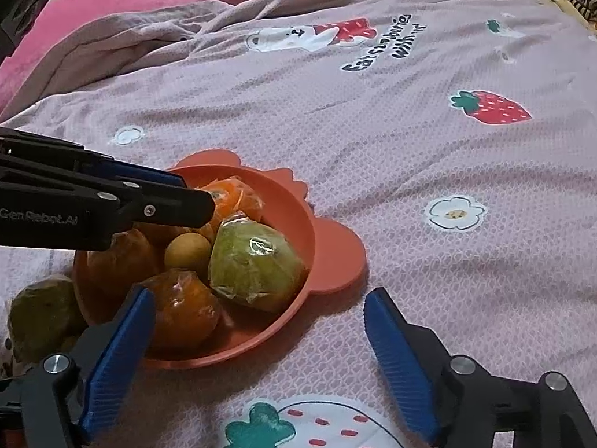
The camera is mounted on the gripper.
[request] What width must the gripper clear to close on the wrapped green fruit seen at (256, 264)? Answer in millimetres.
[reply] The span of the wrapped green fruit seen at (256, 264) from edge to edge is 44 millimetres.
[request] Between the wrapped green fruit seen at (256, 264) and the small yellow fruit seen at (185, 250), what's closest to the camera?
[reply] The nearer to the camera, of the wrapped green fruit seen at (256, 264) and the small yellow fruit seen at (185, 250), is the wrapped green fruit.
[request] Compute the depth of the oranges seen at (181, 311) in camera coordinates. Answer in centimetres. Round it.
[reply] The camera is separated from the oranges seen at (181, 311) by 15 centimetres.
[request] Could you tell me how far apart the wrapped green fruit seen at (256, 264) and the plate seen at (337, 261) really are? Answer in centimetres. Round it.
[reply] The actual distance between the wrapped green fruit seen at (256, 264) and the plate seen at (337, 261) is close to 4 centimetres.
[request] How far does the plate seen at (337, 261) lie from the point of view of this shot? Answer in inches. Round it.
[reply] Looking through the camera, the plate seen at (337, 261) is about 6 inches away.
